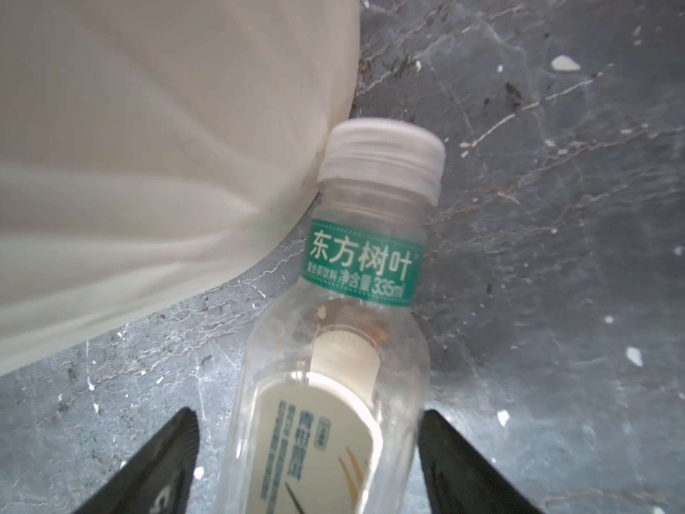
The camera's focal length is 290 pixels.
Compute the depth of point (112, 465) in camera coordinates.
Answer: approx. 16.1 centimeters
Is point (604, 426) less than 20 centimeters away from where the picture was taken?
Answer: yes
Along the viewing direction, how far away is point (651, 196)?
Answer: approx. 11.9 centimeters
